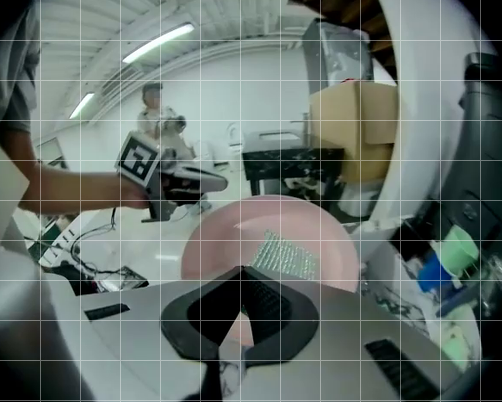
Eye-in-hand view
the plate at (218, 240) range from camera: 0.25 meters
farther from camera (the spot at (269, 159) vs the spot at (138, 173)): the spot at (269, 159)
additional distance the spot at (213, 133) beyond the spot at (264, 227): 2.36 meters
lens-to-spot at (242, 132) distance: 2.61 meters
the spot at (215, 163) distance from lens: 3.00 meters
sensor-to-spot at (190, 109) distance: 2.33 meters
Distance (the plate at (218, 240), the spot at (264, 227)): 0.10 meters
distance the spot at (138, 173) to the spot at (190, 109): 3.15 meters
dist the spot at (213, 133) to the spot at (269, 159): 2.59 meters
